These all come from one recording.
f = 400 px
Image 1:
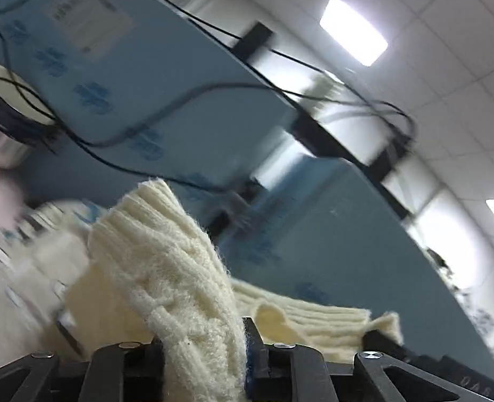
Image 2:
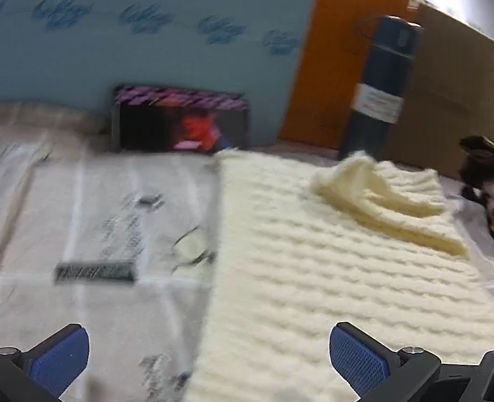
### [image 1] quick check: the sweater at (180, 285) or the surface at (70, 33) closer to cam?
The sweater at (180, 285).

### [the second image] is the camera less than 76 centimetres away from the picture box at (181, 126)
Yes.

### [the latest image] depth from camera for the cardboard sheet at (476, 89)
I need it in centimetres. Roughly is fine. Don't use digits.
Sixty-one centimetres.

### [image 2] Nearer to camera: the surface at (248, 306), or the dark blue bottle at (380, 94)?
The surface at (248, 306).

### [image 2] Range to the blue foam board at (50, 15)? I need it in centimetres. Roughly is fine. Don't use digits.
Thirty-one centimetres.

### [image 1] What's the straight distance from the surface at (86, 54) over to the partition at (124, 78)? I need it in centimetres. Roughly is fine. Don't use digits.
Six centimetres.

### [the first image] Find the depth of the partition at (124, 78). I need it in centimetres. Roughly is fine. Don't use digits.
Forty-three centimetres.

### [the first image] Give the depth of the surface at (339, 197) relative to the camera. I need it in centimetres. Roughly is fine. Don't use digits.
Forty-two centimetres.

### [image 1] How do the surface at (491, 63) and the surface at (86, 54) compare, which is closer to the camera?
The surface at (86, 54).

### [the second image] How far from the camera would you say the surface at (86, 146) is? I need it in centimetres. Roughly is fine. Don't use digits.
Thirty-five centimetres.

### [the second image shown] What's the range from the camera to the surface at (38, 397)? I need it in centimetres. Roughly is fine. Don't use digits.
Seven centimetres.

